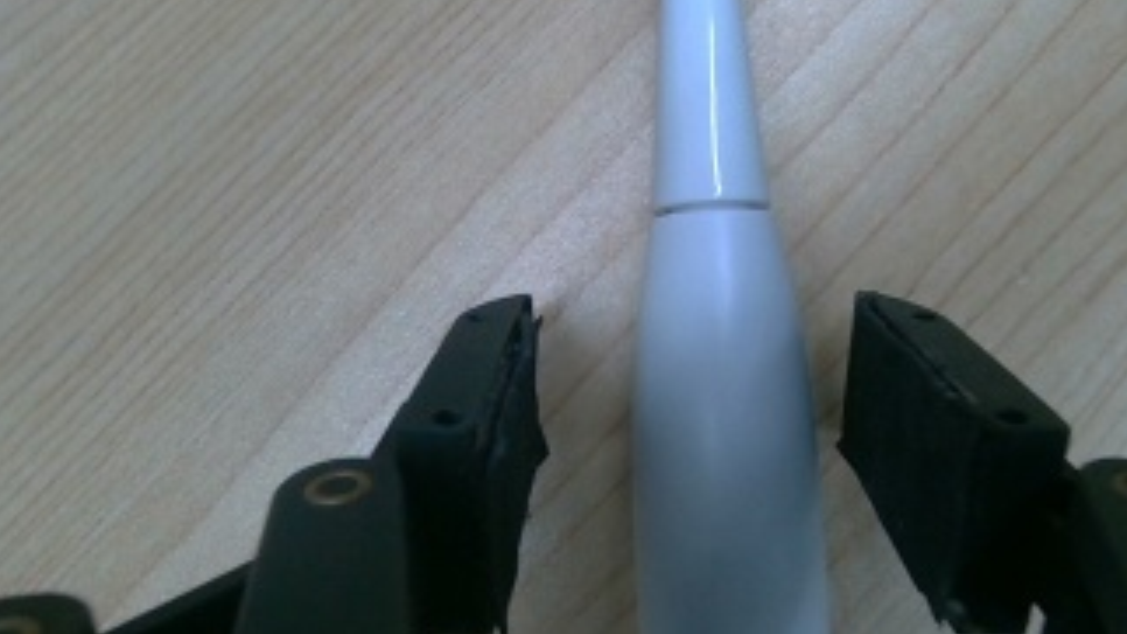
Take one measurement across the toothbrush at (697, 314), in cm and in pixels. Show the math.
Physical size ≈ 2.0 cm
Opposite edges: (640, 318), (798, 308)
Size in pixels = sqrt((798 - 640)^2 + (318 - 308)^2) = 158 px
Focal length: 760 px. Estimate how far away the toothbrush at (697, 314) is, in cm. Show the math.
Depth = focal length * physical size / size in pixels = 760 * 2.0 / 158 = 9.6 cm
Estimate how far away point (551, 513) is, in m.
0.115
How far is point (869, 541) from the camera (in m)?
0.111
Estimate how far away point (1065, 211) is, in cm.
11.0
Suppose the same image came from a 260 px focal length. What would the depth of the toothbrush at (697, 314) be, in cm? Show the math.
Depth = focal length * physical size / size in pixels = 260 * 2.0 / 158 = 3.3 cm
